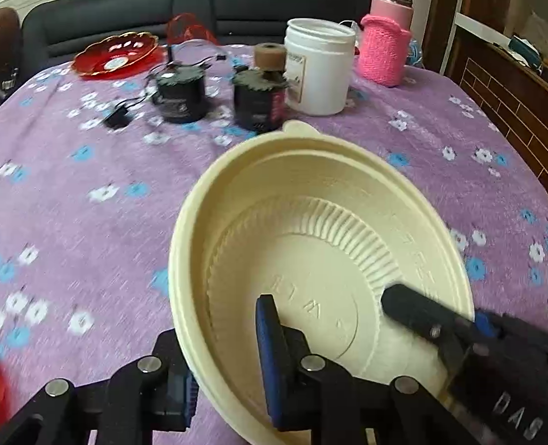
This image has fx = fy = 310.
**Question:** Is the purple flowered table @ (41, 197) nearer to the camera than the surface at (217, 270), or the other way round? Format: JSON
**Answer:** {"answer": "surface at (217, 270)"}

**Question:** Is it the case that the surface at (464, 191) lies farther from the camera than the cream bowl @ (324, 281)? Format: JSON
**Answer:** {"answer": true}

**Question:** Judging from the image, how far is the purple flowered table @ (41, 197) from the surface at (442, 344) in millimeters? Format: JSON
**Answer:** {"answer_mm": 329}

